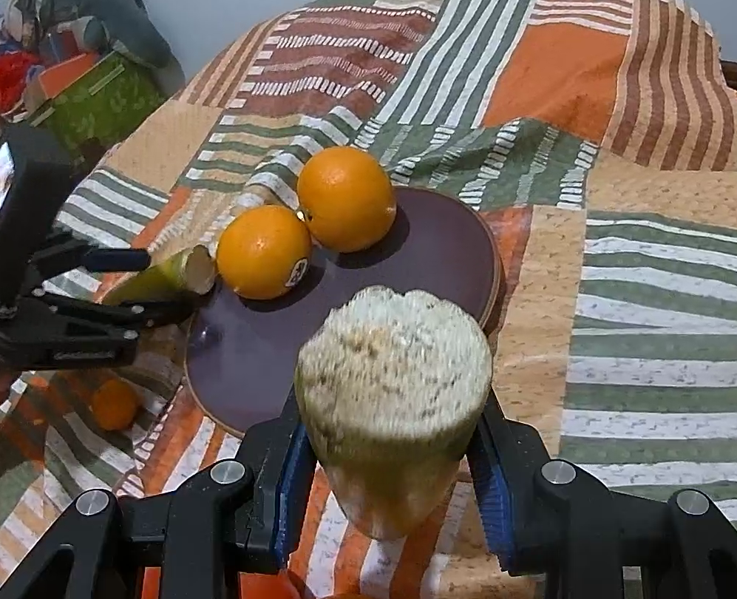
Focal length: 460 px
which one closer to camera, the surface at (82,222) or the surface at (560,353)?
The surface at (560,353)

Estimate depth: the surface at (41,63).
About 1.130 m

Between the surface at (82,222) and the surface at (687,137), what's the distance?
About 0.579 m

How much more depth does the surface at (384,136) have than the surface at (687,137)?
About 0.097 m

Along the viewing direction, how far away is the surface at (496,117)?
About 0.351 m

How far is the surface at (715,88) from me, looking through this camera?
About 0.319 m

